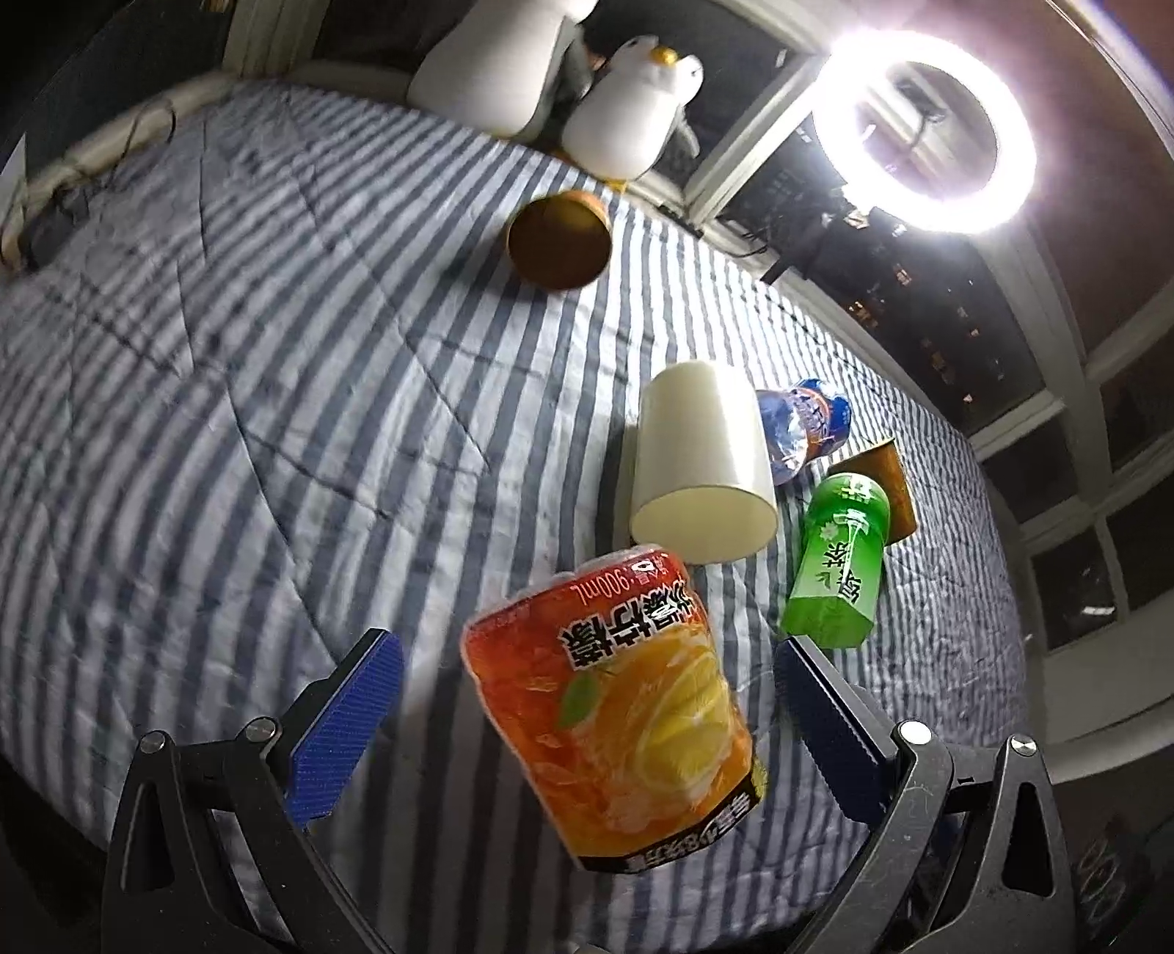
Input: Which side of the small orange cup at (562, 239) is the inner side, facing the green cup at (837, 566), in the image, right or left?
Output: right
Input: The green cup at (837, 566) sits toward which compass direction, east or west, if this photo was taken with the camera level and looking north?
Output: east
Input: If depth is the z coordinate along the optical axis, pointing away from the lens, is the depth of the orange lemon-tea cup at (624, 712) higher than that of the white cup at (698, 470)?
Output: no
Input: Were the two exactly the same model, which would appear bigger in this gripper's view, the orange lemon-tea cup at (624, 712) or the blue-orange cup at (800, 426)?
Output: the orange lemon-tea cup
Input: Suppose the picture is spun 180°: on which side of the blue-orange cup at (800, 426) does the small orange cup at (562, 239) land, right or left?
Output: right
